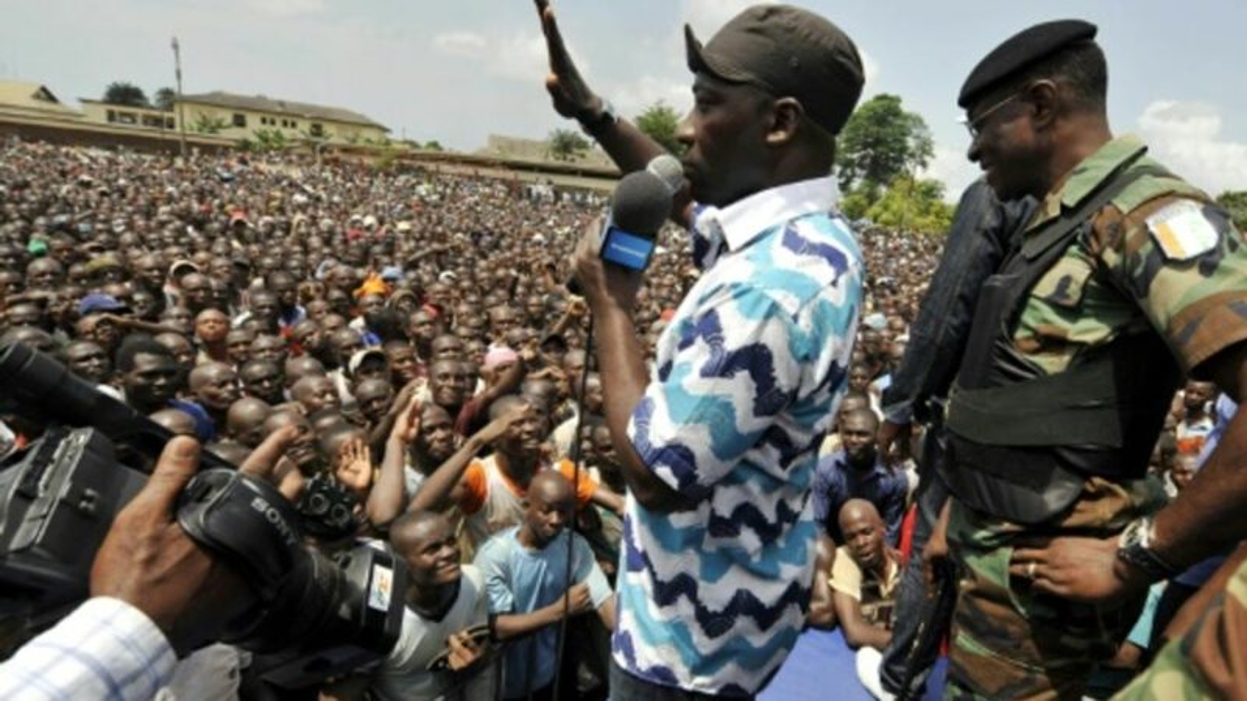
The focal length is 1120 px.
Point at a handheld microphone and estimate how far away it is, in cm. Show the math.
Pixel: (638, 215)
Edges: (580, 293), (672, 158)
Apparent size = sqrt((672 - 580)**2 + (293 - 158)**2) = 163 px
Real size ~ 20.0 cm
Distance = focal length * real size / apparent size = 1120 * 20.0 / 163 = 137.4 cm
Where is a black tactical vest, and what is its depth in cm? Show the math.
Pixel: (1062, 410)
Edges: (1018, 522), (1124, 164)
Apparent size = sqrt((1124 - 1018)**2 + (522 - 164)**2) = 373 px
Real size ~ 49.4 cm
Distance = focal length * real size / apparent size = 1120 * 49.4 / 373 = 148.3 cm
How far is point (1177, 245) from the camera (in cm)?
134.0
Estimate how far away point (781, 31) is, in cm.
137.1
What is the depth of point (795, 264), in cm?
132.6
